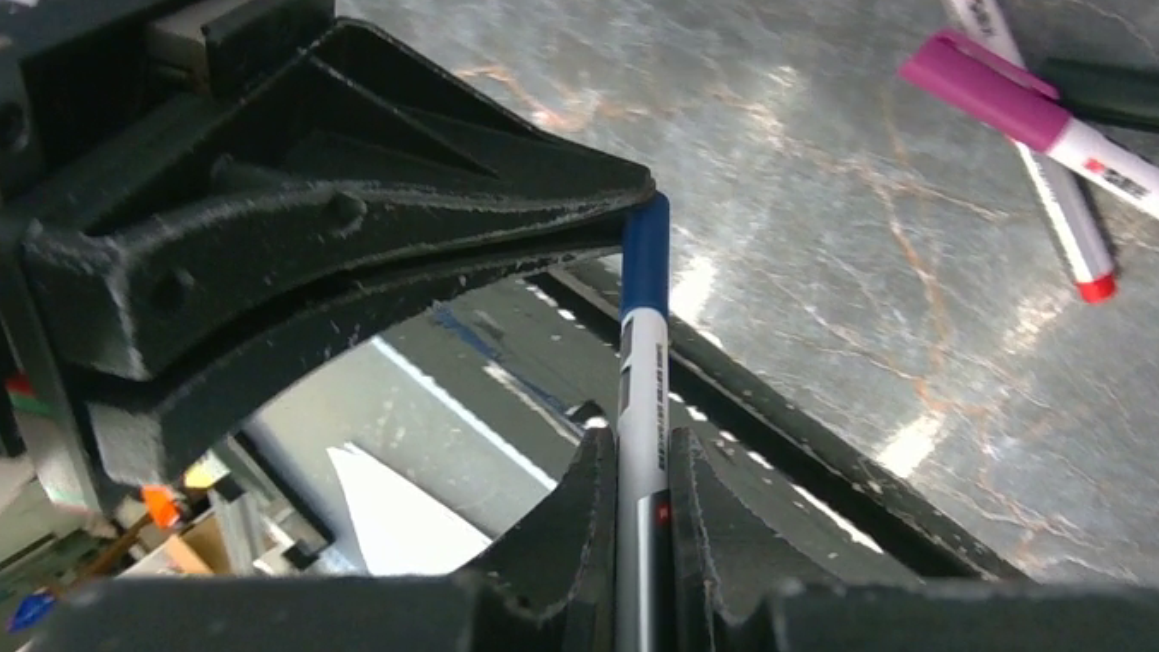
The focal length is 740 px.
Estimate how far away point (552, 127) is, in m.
0.29
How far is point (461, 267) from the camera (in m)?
0.16
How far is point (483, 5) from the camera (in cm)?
27.6
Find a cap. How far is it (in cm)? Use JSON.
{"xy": [1115, 96], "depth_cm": 17.3}
